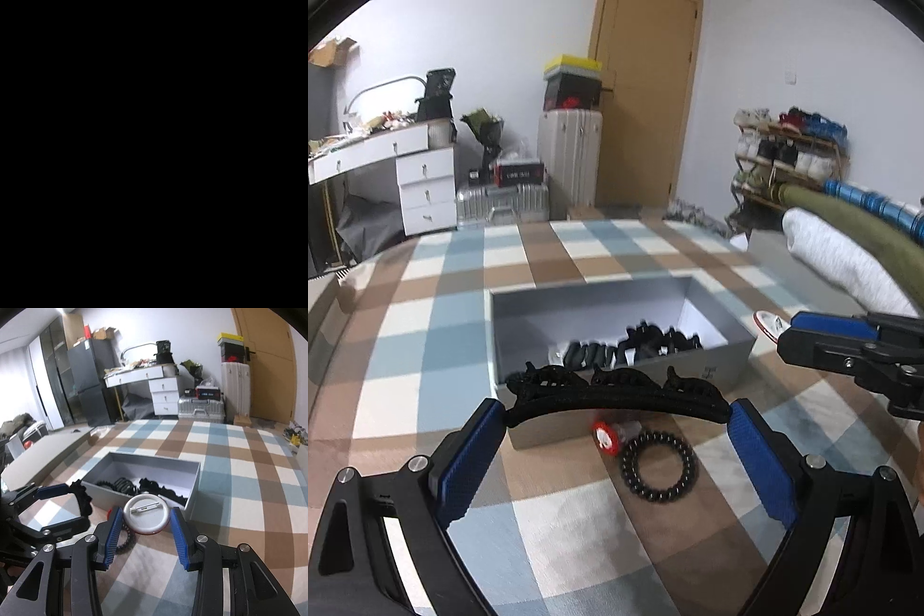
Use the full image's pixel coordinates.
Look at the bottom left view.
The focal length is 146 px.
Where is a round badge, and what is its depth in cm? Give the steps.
Position in the image: (146, 514)
Opposite edges: (131, 529), (162, 498)
Apparent span = √((162 - 131)² + (529 - 498)²) = 44 px
Real span ≈ 3.8 cm
Distance from the camera = focal length · real span / apparent span = 146 · 3.8 / 44 = 12.6 cm
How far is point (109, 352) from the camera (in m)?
1.629
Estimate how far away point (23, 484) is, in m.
0.306
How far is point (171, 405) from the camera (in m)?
1.604
